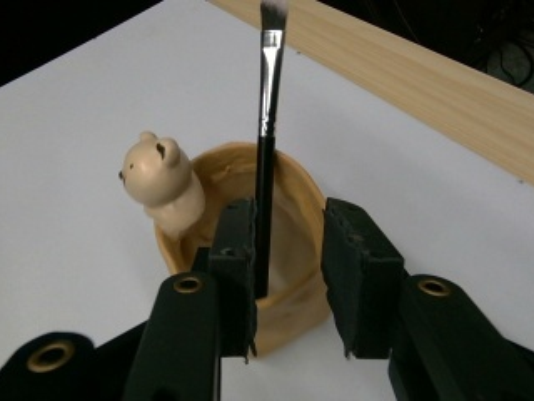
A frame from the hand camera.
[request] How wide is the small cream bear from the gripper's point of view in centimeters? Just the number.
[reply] 2.4
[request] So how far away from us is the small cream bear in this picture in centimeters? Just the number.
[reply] 13.0
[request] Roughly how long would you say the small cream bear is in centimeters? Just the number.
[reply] 3.6
